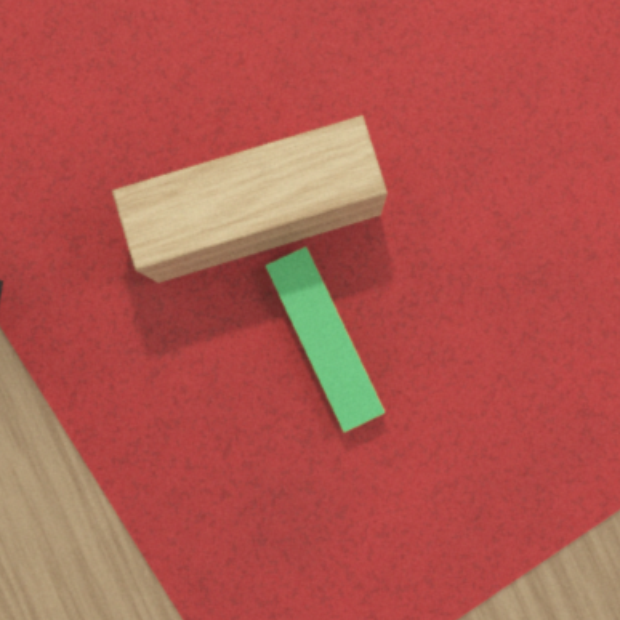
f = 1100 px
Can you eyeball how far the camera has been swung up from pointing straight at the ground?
Approx. 4 deg.
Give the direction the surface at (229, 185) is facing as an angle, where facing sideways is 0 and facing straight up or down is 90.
Approx. 90 deg.
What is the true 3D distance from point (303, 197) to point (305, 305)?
Approx. 6.5cm.
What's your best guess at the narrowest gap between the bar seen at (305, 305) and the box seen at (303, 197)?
Approx. 0.6cm.
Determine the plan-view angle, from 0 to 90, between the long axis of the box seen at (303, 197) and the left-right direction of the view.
Approx. 17 deg.
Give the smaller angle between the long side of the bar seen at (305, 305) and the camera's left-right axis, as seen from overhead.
Approx. 65 deg.
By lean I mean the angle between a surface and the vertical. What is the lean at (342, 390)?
Approx. 90 deg.
